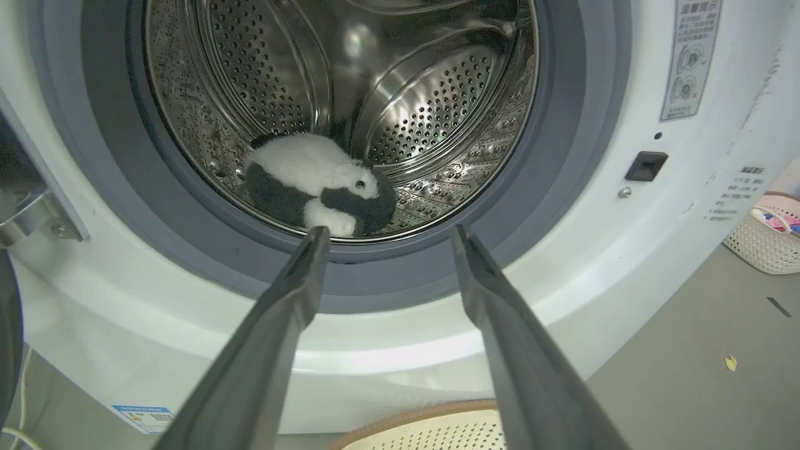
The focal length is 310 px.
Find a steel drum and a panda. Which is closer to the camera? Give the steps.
Steel drum: at (437, 105), depth ≈ 56.0 cm
Panda: at (306, 168), depth ≈ 40.8 cm
Depths: 40.8 < 56.0
Closer: panda
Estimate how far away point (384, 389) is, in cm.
35.0
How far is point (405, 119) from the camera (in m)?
0.570
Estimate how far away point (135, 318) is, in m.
0.259
